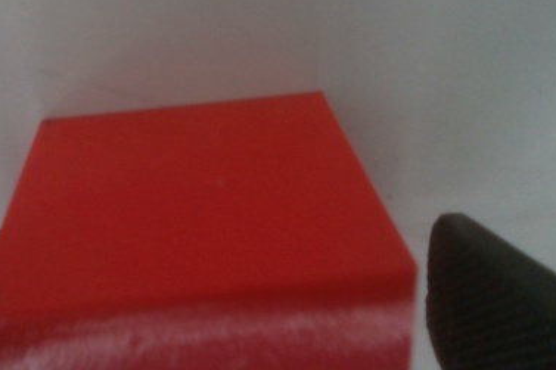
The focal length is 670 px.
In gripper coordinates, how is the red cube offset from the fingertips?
0.5 centimetres left, 2.2 centimetres up and 2.5 centimetres back.
